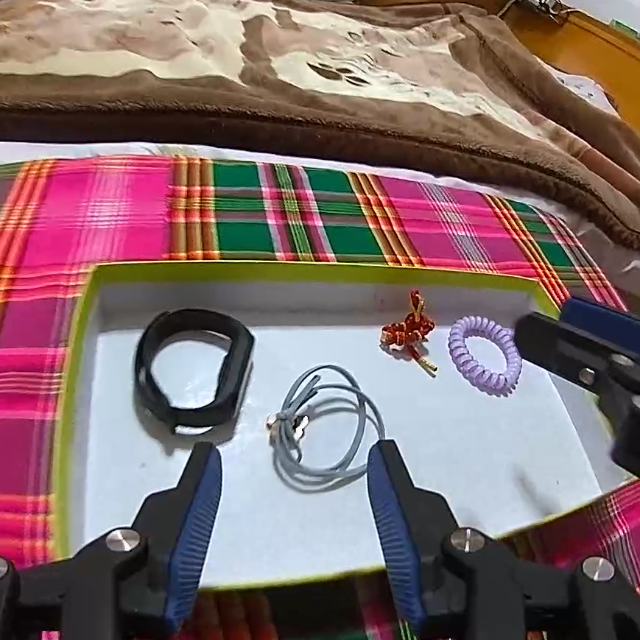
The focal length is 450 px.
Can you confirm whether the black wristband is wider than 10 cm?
no
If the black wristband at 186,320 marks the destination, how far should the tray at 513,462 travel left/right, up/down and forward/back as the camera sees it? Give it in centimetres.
left 17.1 cm / up 7.6 cm / forward 0.4 cm
